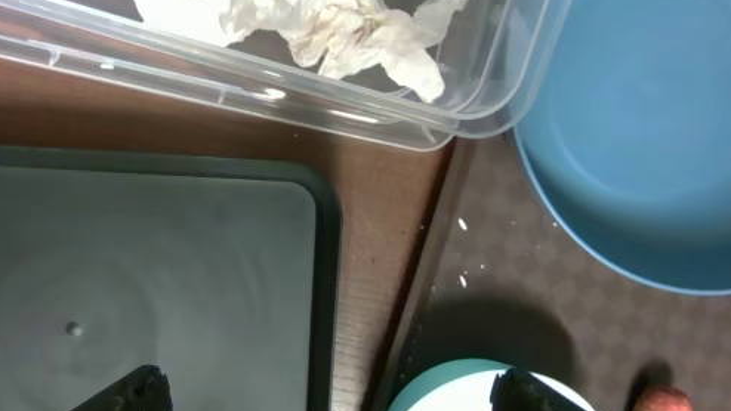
1. how much deeper in the frame is the point at [644, 184] than the point at [92, 256]
(a) 67 millimeters
(b) 22 millimeters
(c) 39 millimeters
(d) 117 millimeters
(c)
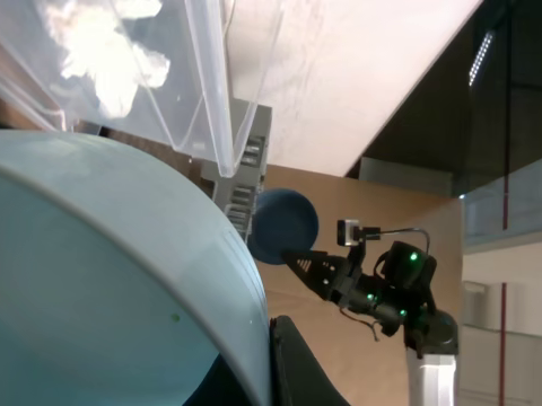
2. how much deeper in the frame is the point at [473, 263] than the point at [323, 291]
(a) 4975 millimeters
(b) 2351 millimeters
(b)
